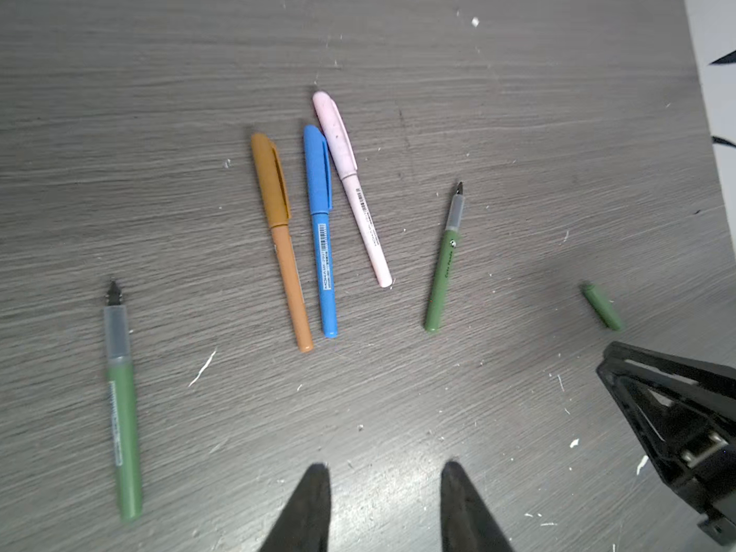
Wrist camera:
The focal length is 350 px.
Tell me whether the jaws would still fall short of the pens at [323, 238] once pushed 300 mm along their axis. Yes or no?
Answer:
No
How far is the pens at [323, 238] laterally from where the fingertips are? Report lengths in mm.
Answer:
Left: 38 mm
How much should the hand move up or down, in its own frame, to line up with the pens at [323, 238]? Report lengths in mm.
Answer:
Up: 6 mm
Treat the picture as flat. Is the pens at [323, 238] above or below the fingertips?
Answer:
Above
